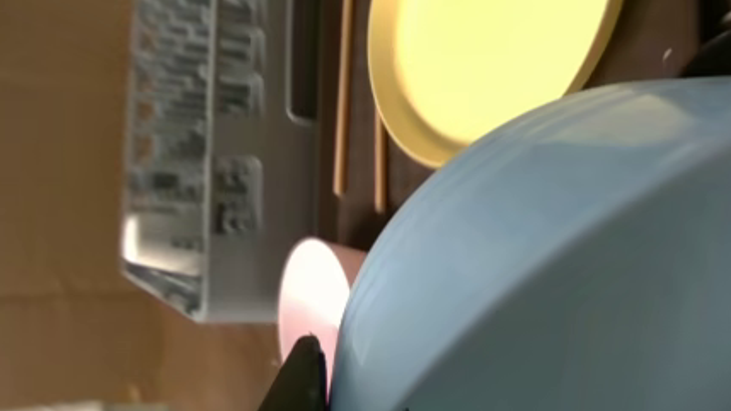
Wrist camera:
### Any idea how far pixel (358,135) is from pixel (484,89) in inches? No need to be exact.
Roughly 5 inches in a straight line.

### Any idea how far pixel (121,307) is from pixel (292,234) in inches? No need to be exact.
Roughly 28 inches in a straight line.

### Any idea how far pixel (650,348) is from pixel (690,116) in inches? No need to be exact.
Roughly 2 inches in a straight line.

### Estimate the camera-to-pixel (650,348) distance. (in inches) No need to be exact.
Somewhere near 4 inches.

